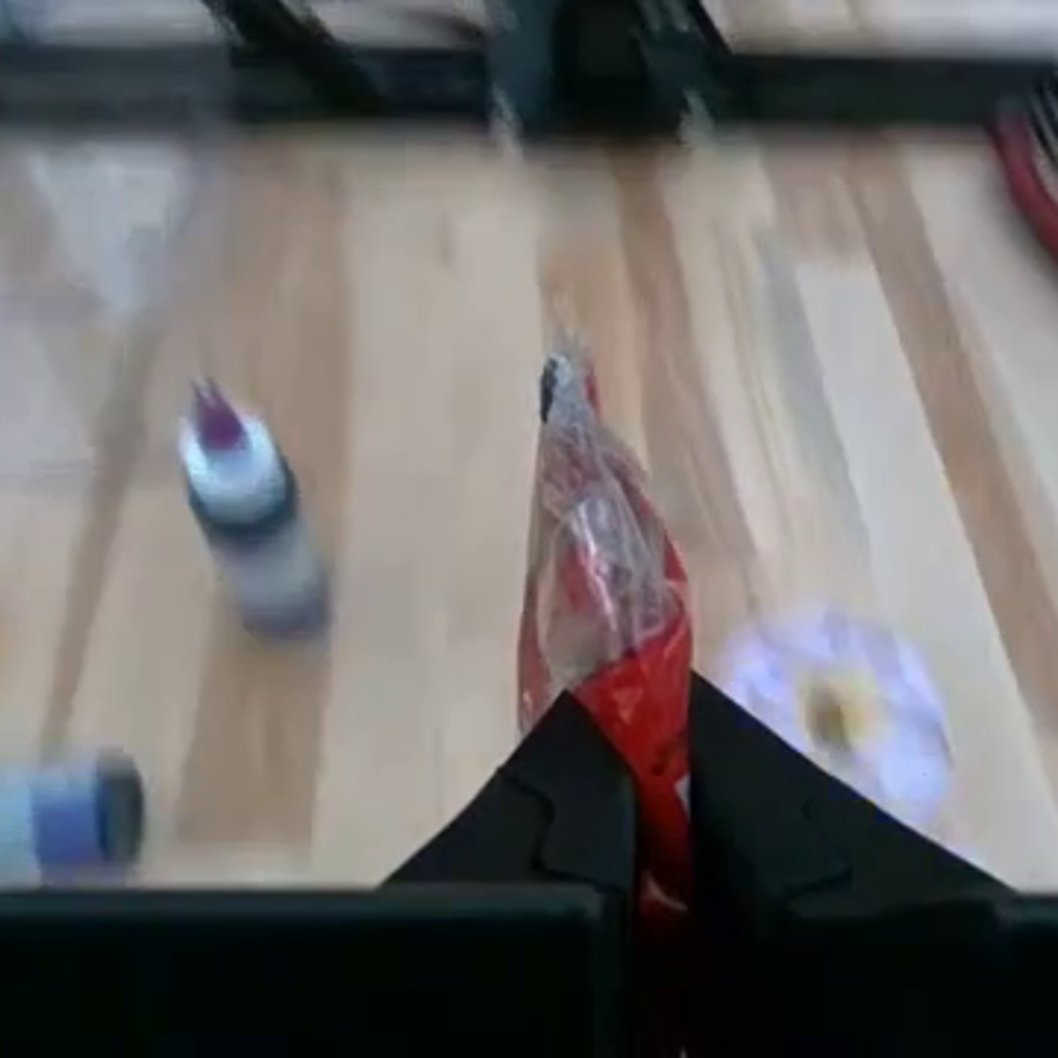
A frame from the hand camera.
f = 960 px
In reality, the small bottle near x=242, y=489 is 3.1 cm wide.
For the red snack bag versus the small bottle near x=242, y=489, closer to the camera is the red snack bag.
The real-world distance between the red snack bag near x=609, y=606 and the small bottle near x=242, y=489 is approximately 22.6 cm.
